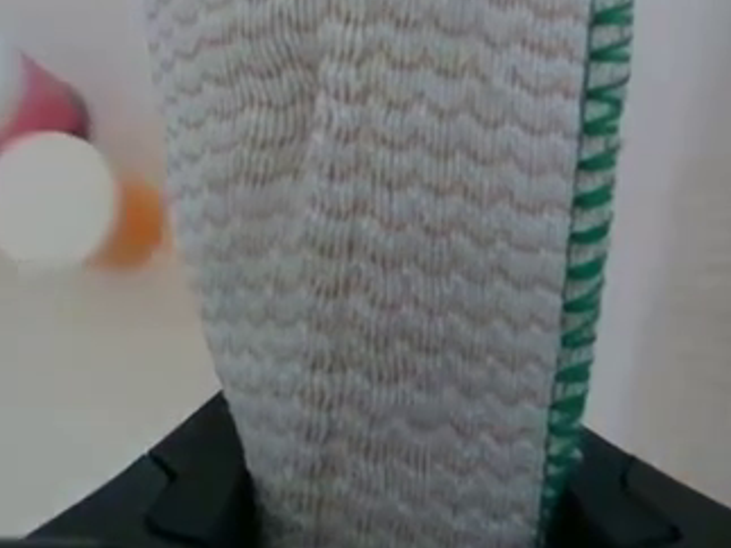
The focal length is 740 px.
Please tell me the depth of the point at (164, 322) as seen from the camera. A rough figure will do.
300 mm
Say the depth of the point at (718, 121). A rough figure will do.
305 mm
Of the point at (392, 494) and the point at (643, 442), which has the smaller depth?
The point at (392, 494)
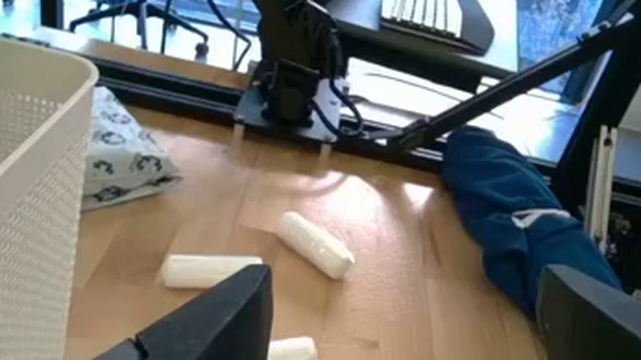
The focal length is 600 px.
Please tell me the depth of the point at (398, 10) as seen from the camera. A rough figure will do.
1063 mm
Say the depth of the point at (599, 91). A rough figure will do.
705 mm
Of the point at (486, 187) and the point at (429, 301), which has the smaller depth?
The point at (429, 301)
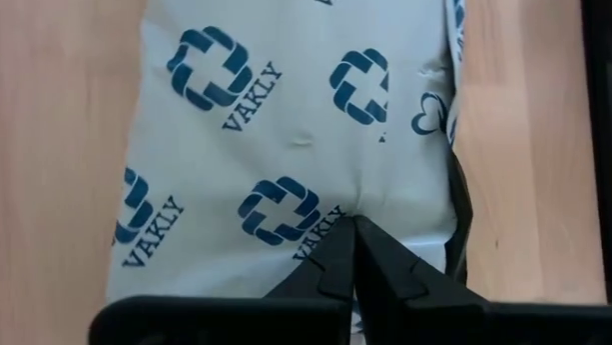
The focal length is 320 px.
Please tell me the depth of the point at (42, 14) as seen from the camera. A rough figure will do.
103 mm
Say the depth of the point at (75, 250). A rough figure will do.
106 mm
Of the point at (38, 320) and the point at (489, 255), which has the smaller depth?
The point at (38, 320)
